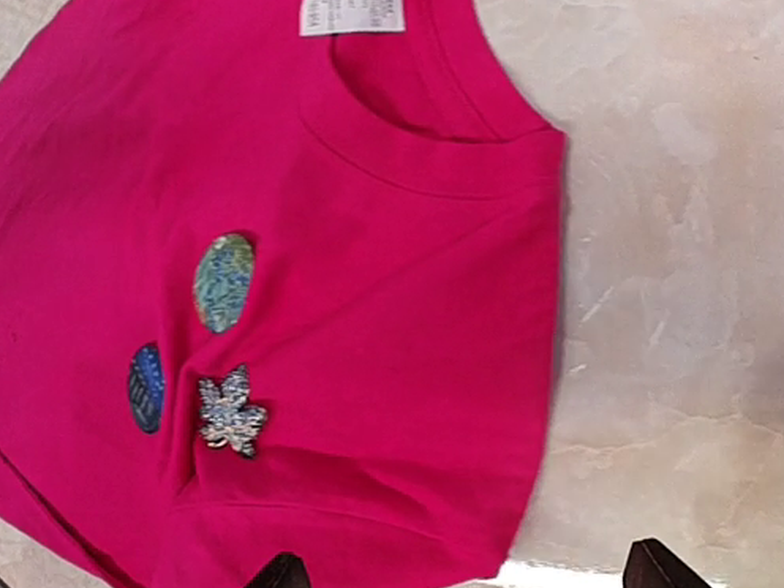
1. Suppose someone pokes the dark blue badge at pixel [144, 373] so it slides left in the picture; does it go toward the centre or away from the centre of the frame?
away from the centre
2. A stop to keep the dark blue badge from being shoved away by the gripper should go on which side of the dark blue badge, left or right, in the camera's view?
left
